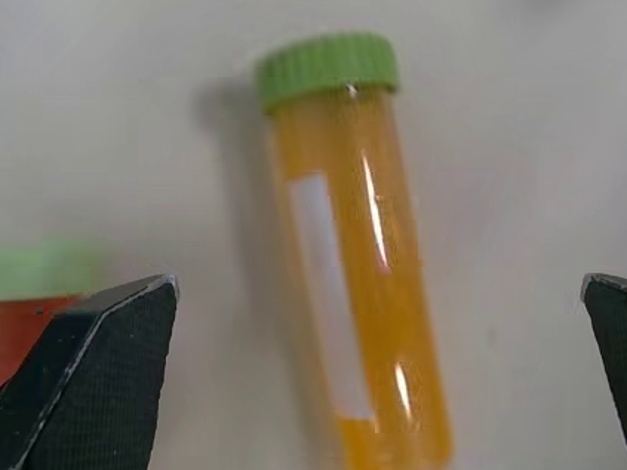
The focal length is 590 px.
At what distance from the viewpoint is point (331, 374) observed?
14.4 cm

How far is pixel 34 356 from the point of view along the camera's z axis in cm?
6.8

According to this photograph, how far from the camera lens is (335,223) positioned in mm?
140

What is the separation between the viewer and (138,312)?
0.085 metres

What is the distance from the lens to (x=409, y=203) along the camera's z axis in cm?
16.2

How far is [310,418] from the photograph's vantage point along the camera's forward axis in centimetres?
16.2

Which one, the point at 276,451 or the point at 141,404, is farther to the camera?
the point at 276,451

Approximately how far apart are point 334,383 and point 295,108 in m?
0.067

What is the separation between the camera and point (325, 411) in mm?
162

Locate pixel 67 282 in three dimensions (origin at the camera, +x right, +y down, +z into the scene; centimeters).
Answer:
(-5.9, 1.1, 14.2)

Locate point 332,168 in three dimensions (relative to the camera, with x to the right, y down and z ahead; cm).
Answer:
(0.5, -1.6, 14.1)

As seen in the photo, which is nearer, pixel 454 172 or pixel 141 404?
pixel 141 404

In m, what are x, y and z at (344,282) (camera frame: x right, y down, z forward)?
(0.008, 0.011, 0.140)

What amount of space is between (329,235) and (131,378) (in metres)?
0.070

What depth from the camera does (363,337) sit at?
0.457 feet

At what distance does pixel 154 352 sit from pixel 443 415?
0.300 feet

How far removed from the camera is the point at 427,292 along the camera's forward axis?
0.165 metres

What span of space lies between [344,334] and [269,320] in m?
0.029

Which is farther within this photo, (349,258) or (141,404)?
(349,258)

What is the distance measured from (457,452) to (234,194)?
0.311 feet

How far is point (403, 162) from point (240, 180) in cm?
4.6

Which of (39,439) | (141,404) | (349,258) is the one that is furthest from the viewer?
(349,258)

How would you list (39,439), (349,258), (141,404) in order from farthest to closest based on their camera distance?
(349,258), (141,404), (39,439)
